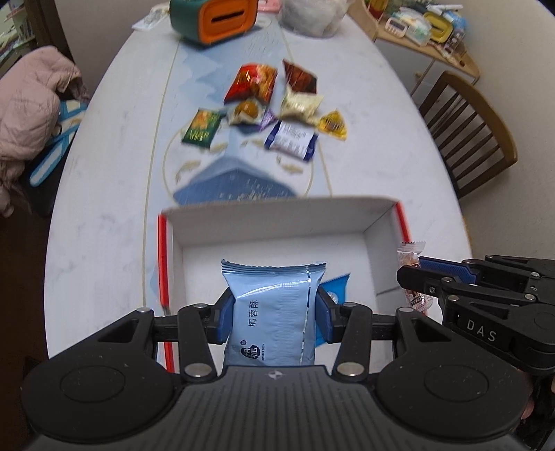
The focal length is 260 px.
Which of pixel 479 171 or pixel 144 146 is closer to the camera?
pixel 144 146

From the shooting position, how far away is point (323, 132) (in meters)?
0.460

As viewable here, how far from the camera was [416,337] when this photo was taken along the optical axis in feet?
0.232

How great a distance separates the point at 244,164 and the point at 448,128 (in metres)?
0.997

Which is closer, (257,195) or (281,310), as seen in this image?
(281,310)

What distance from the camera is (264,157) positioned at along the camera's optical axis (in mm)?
420

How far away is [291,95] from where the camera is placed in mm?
425

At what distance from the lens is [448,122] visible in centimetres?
86.4

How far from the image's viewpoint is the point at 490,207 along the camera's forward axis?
853 mm

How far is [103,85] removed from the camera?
1.450 feet

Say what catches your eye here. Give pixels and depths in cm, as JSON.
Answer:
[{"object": "pale blue foil snack packet", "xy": [274, 305], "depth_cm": 13.2}, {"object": "white table", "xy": [399, 180], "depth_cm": 44.8}, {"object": "open white box", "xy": [278, 212], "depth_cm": 29.3}]

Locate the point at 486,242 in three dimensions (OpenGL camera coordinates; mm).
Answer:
(964, -50, -893)

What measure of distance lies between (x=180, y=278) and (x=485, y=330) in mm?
315

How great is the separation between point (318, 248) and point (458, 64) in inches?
43.61

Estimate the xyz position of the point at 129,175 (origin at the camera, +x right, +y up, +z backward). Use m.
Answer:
(-0.238, 0.093, -0.374)

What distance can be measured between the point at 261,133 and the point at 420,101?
951 millimetres

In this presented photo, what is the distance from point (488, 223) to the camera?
34.37 inches

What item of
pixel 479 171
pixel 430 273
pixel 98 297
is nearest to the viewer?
pixel 430 273
